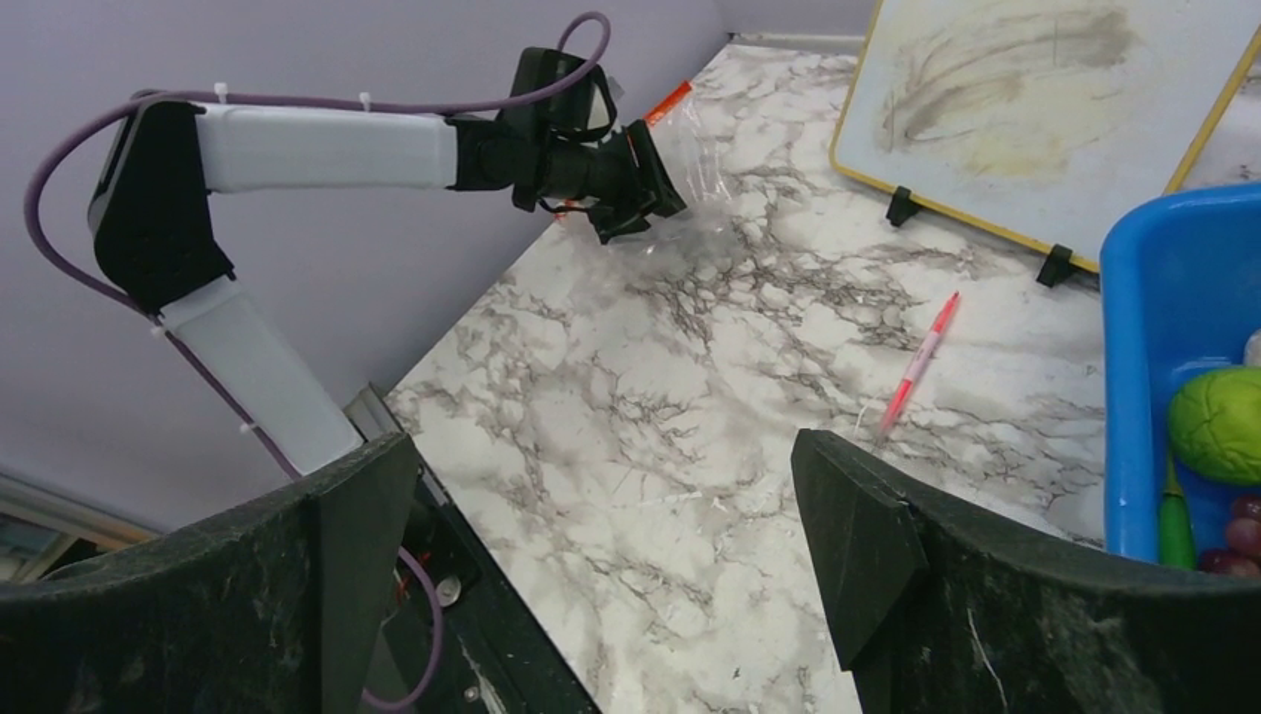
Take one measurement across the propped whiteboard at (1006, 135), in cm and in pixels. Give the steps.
Actual size ≈ 29.7 cm
Endpoints: (836, 135), (1208, 135)
Size in the image = 1208 - 836 = 372 px
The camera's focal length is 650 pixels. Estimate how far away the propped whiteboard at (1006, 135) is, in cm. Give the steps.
Depth = focal length * actual size / size in the image = 650 * 29.7 / 372 = 51.9 cm
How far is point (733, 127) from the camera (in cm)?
81.3
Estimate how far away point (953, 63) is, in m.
0.536
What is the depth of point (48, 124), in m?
0.583
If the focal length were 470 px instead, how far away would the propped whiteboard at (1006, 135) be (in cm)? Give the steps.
Depth = focal length * actual size / size in the image = 470 * 29.7 / 372 = 37.5 cm
